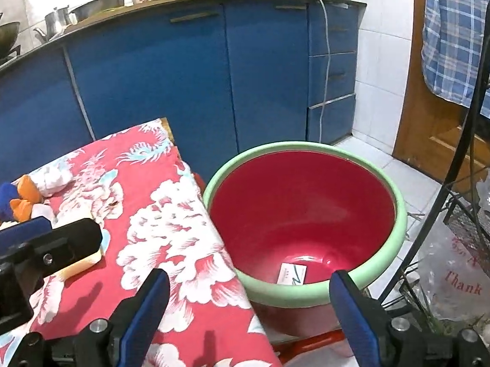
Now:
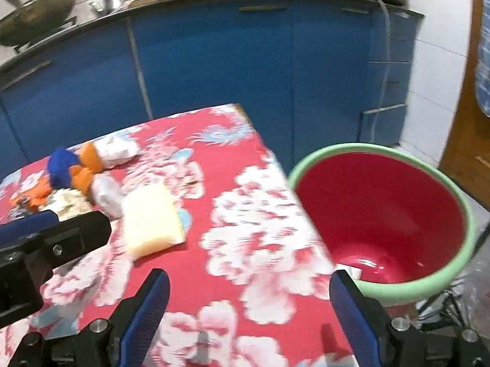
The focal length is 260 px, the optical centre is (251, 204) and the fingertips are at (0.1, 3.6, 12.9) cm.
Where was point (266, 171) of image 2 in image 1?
[179, 184]
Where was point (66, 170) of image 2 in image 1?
[8, 204]
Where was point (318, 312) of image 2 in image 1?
[214, 319]
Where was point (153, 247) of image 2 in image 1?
[77, 268]
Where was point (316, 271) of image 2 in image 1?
[215, 279]
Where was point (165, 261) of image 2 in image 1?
[88, 280]
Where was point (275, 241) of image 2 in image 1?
[180, 253]
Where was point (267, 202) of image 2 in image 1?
[176, 215]
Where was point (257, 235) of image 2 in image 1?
[164, 248]
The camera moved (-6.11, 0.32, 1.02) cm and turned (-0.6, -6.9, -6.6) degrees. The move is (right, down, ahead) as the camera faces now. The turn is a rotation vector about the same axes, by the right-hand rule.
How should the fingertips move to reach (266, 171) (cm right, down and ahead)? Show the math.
Match in image 1: (179, 184)
Lens distortion: small
Corrected for the turn = (179, 184) rotated by (0.6, 6.9, 6.6) degrees = (214, 176)
Shift in x = 214 − 266 = -52 px
Pixels from centre = 214 − 251 = -37 px
Depth = (focal length × move right − pixels from centre × move ahead) / shift = (260 × (-6.11) − (-37) × 1.02) / (-52) = (-1588.6 − (-37.74)) / (-52) = -1550.86 / (-52) = 29.8 cm
Right of the camera = (x − centre x) × depth / focal length = (266 − 251) × 29.8 / 260 = 1.7 cm
Down from the camera = (y − centre y) × depth / focal length = (171 − 204) × 29.8 / 260 = -3.8 cm
Offset = (right, down, depth) − fingertips = (1.7, -3.8, 29.8) − (0.1, 3.6, 12.9) = (1.6, -7.4, 16.9) cm
Between the fingers? no
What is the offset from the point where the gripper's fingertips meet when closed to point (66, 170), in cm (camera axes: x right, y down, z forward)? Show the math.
Match in image 1: (8, 204)
Lens distortion: too large to triangulate
Estimated depth ≈ 24.5 cm
Right of the camera ≈ -21.5 cm
Down from the camera ≈ -4.0 cm
Offset = (right, down, depth) − fingertips = (-21.5, -4.0, 24.5) − (0.1, 3.6, 12.9) = (-21.6, -7.6, 11.6) cm
Between the fingers? no
